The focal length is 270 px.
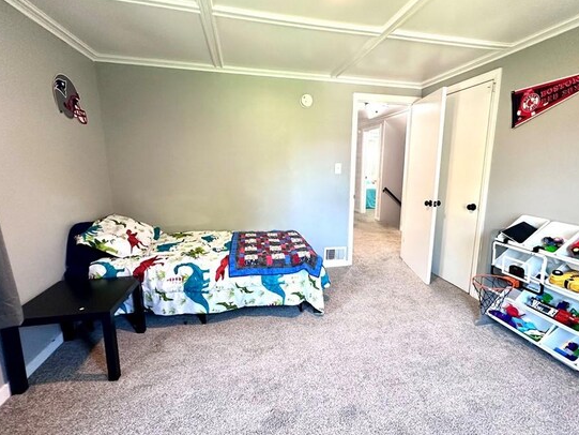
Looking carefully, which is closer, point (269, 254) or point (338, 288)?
point (269, 254)

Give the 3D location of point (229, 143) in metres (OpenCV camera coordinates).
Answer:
(-0.67, -0.85, 3.07)

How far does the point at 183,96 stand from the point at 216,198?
3.72ft

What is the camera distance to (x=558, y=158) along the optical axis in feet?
6.13

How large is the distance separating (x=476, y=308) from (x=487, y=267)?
40 centimetres

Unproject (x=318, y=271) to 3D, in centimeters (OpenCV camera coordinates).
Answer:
(26, 47, 234)

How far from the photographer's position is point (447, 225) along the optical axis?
2.99 m

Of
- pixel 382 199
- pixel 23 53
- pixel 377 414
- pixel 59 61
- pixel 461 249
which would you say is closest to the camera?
pixel 377 414

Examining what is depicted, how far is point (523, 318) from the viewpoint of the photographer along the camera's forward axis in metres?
2.04

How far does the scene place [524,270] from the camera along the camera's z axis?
197 centimetres

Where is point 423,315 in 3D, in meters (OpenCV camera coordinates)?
(1.22, 0.88, 2.38)

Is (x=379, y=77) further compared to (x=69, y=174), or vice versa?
(x=379, y=77)

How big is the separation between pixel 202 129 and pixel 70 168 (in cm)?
124

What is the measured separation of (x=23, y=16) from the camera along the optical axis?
1809 millimetres

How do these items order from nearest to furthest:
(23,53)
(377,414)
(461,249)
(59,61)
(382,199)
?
(377,414) → (23,53) → (59,61) → (461,249) → (382,199)

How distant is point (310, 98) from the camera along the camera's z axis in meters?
3.10

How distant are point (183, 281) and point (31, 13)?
82.4 inches

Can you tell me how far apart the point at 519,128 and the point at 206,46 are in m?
2.78

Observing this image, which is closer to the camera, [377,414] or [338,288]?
[377,414]

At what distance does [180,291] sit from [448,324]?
227 cm

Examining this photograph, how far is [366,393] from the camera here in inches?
62.5

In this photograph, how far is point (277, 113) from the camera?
3.08 meters

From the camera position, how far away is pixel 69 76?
90.4 inches
